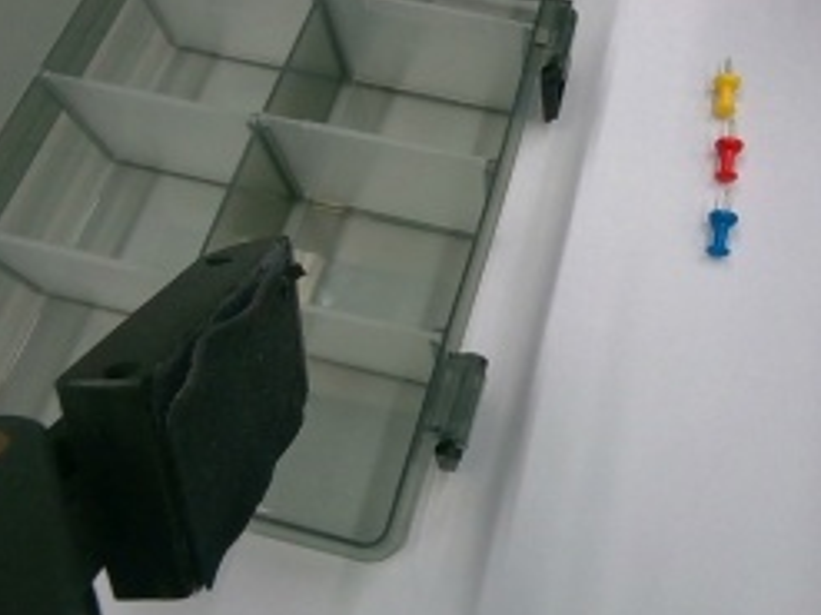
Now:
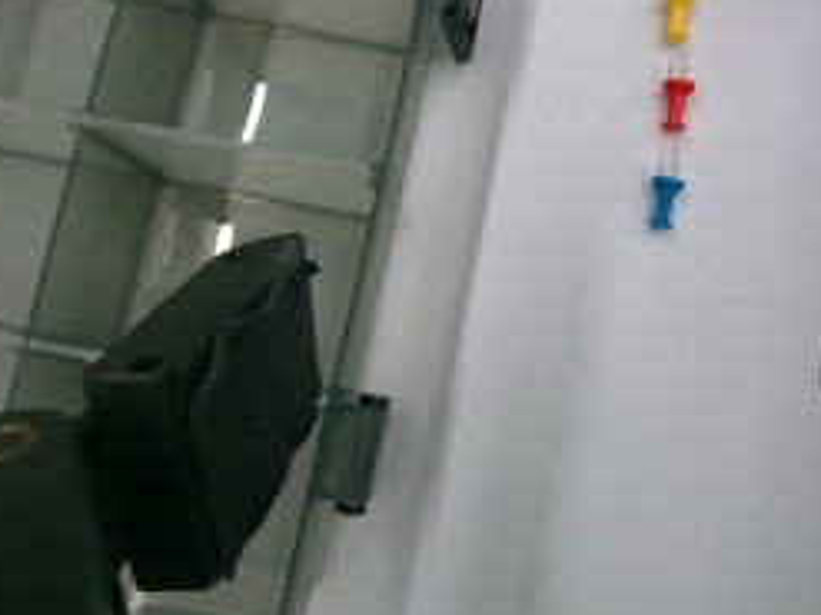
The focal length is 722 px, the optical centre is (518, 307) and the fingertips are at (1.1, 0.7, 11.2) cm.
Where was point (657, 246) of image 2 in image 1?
[714, 271]
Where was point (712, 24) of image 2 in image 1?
[755, 104]
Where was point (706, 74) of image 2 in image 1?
[751, 139]
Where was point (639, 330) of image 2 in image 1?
[701, 340]
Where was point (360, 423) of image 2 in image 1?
[464, 371]
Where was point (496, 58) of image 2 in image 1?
[577, 122]
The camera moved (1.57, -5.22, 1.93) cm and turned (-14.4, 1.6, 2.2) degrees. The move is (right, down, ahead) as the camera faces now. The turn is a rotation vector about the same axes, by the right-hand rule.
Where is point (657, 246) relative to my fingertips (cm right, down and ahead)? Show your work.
Match in image 1: (714, 271)
Lens distortion: small
With the camera's turn undone = (714, 271) rotated by (14.4, -1.6, -2.2) degrees = (696, 76)
Shift in y = 76 − 246 = -170 px
Pixels from centre = 76 − 307 = -231 px
Depth = (focal length × move down − pixels from centre × move ahead) / shift = (722 × (-5.22) − (-231) × 1.93) / (-170) = (-3768.84 − (-445.83)) / (-170) = -3323.01 / (-170) = 19.5 cm
Right of the camera = (x − centre x) × depth / focal length = (657 − 518) × 19.5 / 722 = 3.8 cm
Down from the camera = (y − centre y) × depth / focal length = (246 − 307) × 19.5 / 722 = -1.6 cm
Offset = (right, down, depth) − fingertips = (3.8, -1.6, 19.5) − (1.1, 0.7, 11.2) = (2.7, -2.3, 8.3) cm
Between the fingers? no
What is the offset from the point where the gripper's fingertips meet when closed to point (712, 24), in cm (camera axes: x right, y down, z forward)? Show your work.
Match in image 1: (755, 104)
Lens distortion: small
With the camera's turn undone = (755, 104) rotated by (14.4, -1.6, -2.2) degrees = (746, -119)
Shift in y = -119 − 24 = -143 px
Pixels from centre = -119 − 307 = -426 px
Depth = (focal length × move down − pixels from centre × move ahead) / shift = (722 × (-5.22) − (-426) × 1.93) / (-143) = (-3768.84 − (-822.18)) / (-143) = -2946.66 / (-143) = 20.6 cm
Right of the camera = (x − centre x) × depth / focal length = (712 − 518) × 20.6 / 722 = 5.5 cm
Down from the camera = (y − centre y) × depth / focal length = (24 − 307) × 20.6 / 722 = -8.1 cm
Offset = (right, down, depth) − fingertips = (5.5, -8.1, 20.6) − (1.1, 0.7, 11.2) = (4.4, -8.8, 9.4) cm
Between the fingers? no
